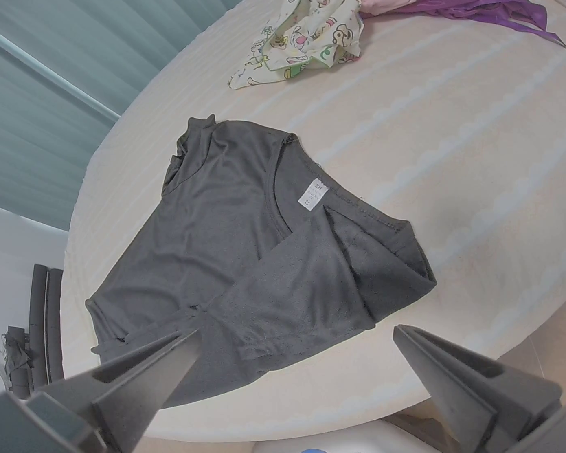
Operator: From the camera's point of view, is the point at (323, 328) or the point at (216, 139) farther away?
Robot: point at (216, 139)
Operator: Camera distance of the point at (264, 54), in mm?
Robot: 288
Operator: What's the camera depth reading for the point at (349, 349), in mm?
Robot: 156
Operator: Say which is more distant from the camera: the point at (198, 401) or the point at (198, 52).
Robot: point at (198, 52)
